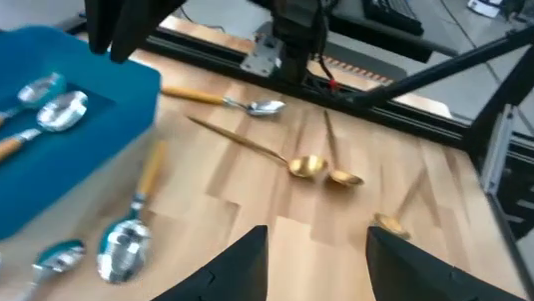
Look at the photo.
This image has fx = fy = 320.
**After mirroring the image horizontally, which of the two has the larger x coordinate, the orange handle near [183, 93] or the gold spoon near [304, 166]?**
the orange handle

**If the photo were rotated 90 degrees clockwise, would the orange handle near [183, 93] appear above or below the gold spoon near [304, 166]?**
above

